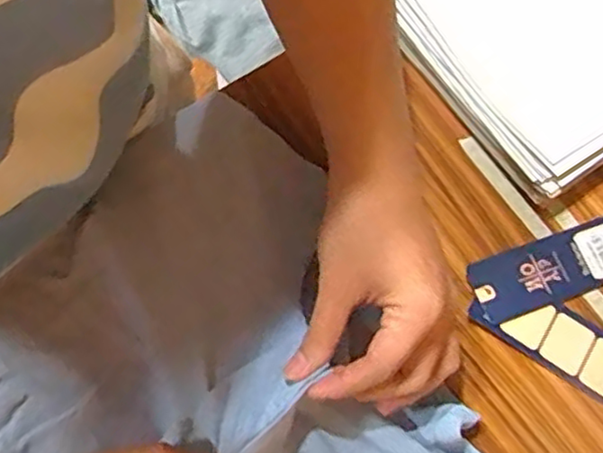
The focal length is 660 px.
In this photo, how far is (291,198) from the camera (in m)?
0.474

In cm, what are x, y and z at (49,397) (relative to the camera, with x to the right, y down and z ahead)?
(-17.1, 11.6, 43.7)

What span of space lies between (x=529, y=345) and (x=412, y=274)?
15.5 cm

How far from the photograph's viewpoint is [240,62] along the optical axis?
0.907 meters

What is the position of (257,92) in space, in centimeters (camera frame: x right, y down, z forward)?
(-3.4, -10.5, 51.1)

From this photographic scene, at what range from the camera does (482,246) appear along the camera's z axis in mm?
487

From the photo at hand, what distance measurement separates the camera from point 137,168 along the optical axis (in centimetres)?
48.1

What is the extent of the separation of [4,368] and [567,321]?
0.390m

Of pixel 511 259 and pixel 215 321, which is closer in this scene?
pixel 215 321

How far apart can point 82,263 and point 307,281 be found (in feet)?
0.519

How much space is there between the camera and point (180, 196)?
469mm

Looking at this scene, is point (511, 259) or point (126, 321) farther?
point (511, 259)

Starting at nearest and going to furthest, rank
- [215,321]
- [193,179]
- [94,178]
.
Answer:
[94,178]
[215,321]
[193,179]

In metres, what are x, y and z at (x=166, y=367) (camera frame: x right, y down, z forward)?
(-0.084, 0.088, 0.407)

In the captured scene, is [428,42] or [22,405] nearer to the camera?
[22,405]

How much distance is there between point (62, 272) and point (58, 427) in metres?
0.104

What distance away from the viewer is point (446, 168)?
0.501 meters

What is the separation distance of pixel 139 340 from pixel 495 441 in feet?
0.809

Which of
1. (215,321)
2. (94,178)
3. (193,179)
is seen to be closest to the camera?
(94,178)

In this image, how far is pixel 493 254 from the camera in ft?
1.589

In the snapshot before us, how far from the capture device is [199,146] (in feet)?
1.602

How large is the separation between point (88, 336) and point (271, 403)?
14.4cm

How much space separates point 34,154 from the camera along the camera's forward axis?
1.042 ft
